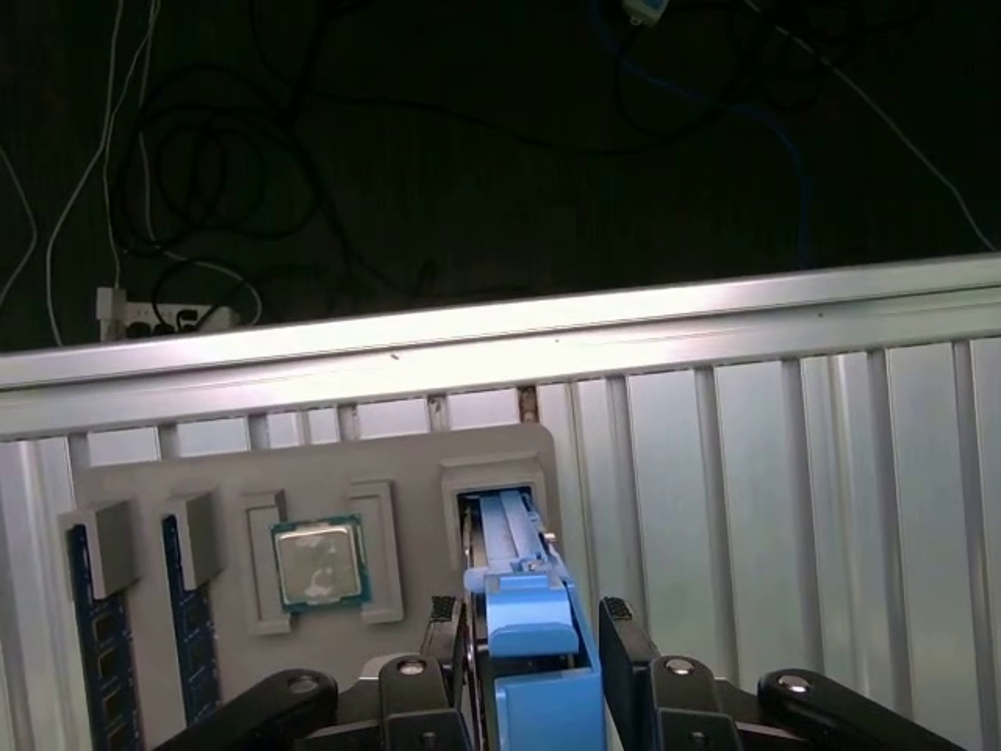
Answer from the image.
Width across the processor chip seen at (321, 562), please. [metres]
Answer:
About 0.035 m.
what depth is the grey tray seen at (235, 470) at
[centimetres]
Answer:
About 26.3 cm.
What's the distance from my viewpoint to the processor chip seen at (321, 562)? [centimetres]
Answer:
About 25.3 cm.
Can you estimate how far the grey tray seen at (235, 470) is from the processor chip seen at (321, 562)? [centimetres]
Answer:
About 5.5 cm.
